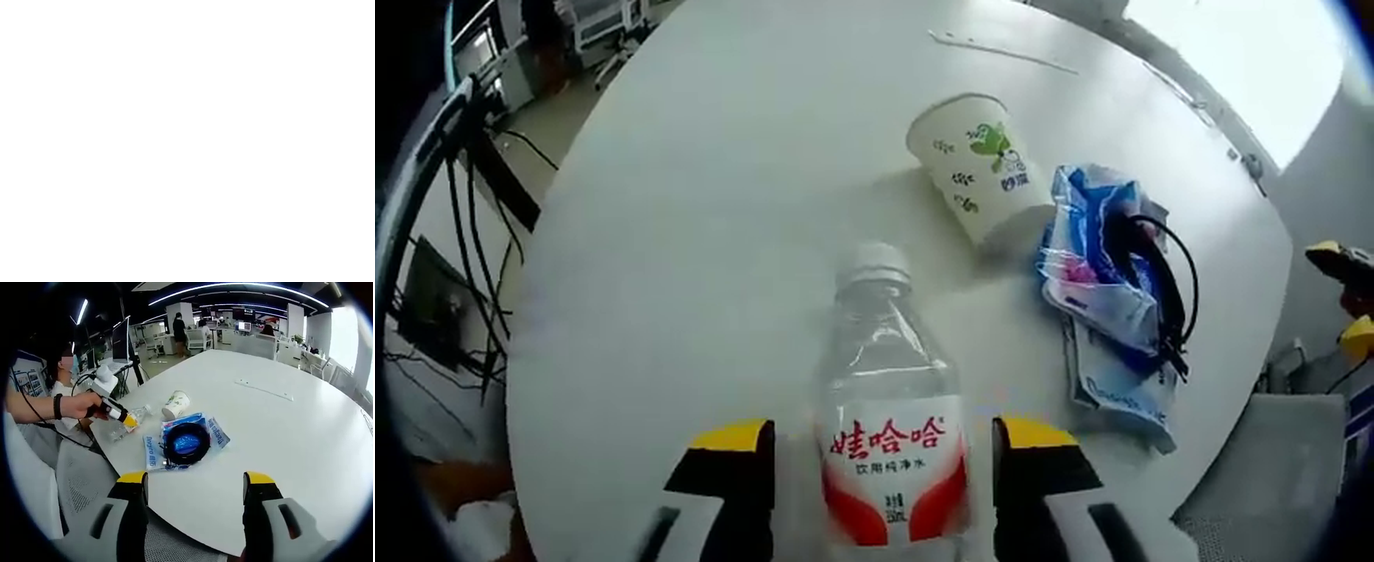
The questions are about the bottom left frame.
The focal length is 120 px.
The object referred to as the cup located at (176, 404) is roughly 93 mm long.
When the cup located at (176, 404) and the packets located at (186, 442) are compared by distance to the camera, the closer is the packets.
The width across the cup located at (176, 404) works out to 56 mm.
